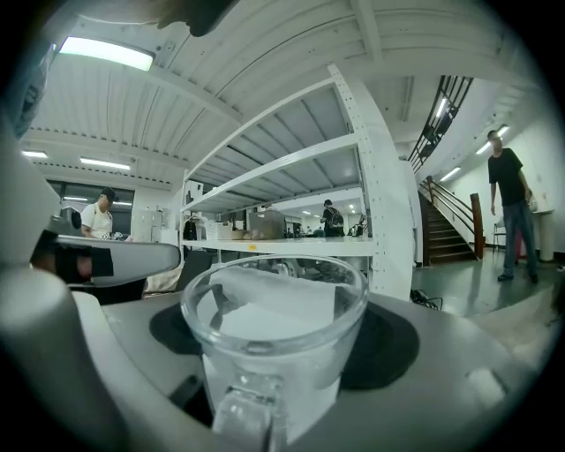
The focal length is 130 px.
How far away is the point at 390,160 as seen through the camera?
2.155ft

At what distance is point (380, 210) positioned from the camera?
38.2cm

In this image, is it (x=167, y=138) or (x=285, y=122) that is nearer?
(x=285, y=122)

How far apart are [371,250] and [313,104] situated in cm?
86.6

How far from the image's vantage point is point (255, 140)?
988 mm

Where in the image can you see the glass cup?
(274,322)

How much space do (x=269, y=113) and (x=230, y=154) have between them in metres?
0.61

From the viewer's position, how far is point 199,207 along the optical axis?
4.654 ft

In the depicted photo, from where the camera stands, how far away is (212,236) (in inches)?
60.14

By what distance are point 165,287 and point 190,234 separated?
346.7 cm

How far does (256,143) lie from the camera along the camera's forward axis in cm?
102.8

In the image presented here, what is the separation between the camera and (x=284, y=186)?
100.0 cm

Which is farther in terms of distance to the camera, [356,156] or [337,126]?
[337,126]

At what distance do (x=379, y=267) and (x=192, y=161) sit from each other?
3.77 metres

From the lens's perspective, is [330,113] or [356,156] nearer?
[356,156]

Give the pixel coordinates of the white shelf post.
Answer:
[384, 177]

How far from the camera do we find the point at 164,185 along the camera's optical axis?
356.5 centimetres

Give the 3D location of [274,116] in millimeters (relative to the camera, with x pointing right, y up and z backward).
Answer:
(-35, 707, -747)

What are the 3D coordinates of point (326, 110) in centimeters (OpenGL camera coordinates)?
(29.9, 73.4, -69.1)
